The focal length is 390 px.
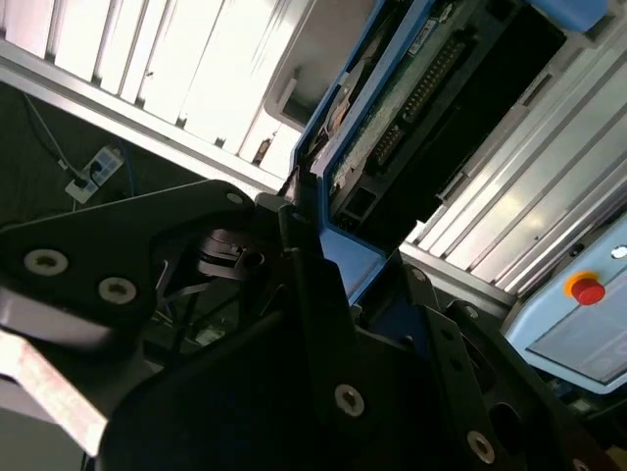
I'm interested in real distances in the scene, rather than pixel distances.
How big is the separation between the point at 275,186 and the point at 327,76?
0.12 m

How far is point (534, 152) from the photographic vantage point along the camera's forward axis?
1.260 ft

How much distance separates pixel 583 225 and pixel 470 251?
125mm

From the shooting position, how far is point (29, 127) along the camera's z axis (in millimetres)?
1194

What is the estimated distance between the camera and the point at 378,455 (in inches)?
2.61

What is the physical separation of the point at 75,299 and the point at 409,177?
0.301 ft

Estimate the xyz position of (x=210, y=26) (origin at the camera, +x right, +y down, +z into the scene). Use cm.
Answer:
(-8.6, -17.4, 32.4)

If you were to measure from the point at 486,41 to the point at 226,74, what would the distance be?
0.29 meters

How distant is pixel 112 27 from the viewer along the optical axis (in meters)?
0.33

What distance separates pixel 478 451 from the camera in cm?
6.9

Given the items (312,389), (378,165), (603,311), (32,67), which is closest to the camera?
(312,389)

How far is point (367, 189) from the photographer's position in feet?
0.41

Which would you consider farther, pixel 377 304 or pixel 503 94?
pixel 377 304

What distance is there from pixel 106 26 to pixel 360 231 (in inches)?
12.68

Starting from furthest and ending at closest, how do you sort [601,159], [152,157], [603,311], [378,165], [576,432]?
[152,157], [603,311], [601,159], [378,165], [576,432]

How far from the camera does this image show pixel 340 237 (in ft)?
0.41

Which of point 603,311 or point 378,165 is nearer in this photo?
point 378,165

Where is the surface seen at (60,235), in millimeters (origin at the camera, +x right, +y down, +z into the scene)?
(-48, 0, 73)

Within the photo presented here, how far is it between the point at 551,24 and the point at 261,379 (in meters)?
0.10

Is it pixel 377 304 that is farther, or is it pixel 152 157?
pixel 152 157

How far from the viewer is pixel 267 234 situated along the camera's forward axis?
0.12 metres

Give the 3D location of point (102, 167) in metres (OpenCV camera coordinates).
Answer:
(-0.679, -0.211, 1.248)

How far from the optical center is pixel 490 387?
4.01 inches
